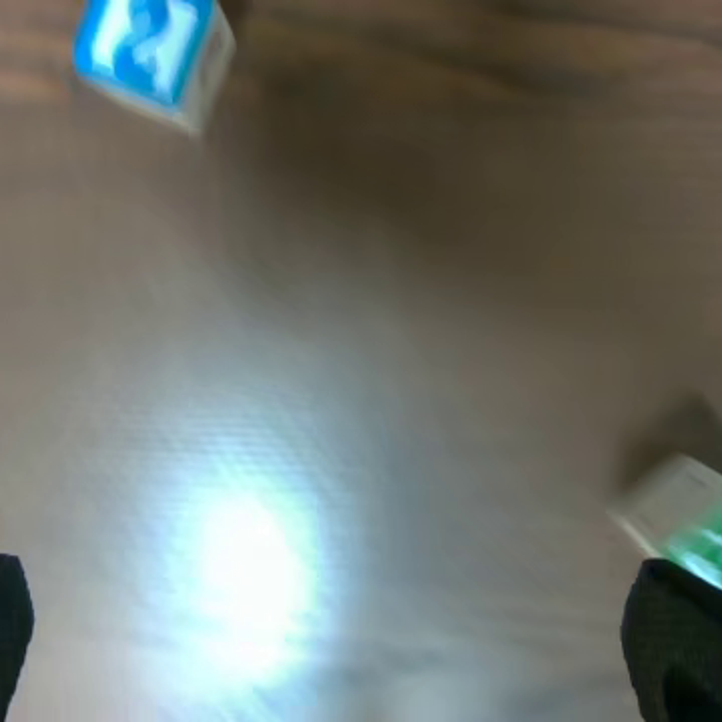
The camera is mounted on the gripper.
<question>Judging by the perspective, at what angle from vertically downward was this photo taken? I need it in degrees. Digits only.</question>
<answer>9</answer>
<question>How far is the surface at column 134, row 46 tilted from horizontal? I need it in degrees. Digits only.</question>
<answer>2</answer>
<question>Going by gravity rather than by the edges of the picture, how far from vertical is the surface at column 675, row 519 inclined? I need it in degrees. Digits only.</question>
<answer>2</answer>
